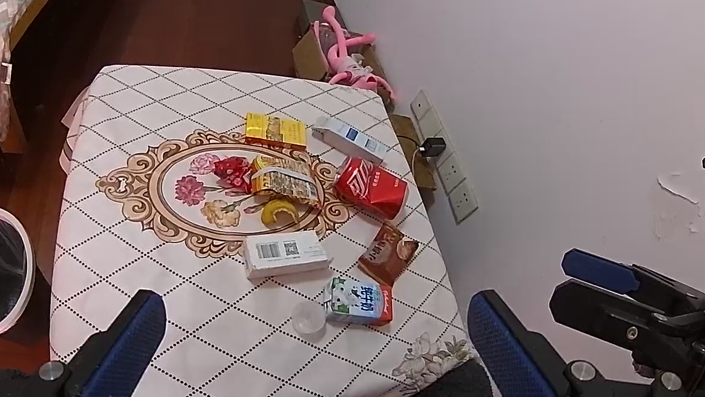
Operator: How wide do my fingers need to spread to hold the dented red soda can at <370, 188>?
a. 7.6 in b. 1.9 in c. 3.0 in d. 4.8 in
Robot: c. 3.0 in
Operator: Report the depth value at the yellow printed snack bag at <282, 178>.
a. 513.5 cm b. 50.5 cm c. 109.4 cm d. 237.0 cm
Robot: b. 50.5 cm
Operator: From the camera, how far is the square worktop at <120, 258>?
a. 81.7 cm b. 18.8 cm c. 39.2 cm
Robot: c. 39.2 cm
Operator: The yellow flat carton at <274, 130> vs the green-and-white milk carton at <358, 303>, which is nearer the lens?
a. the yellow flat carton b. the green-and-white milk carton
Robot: b. the green-and-white milk carton
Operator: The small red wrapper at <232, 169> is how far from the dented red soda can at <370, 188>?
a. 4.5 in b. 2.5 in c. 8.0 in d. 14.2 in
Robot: c. 8.0 in
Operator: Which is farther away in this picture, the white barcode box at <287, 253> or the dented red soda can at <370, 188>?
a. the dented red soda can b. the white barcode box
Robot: a. the dented red soda can
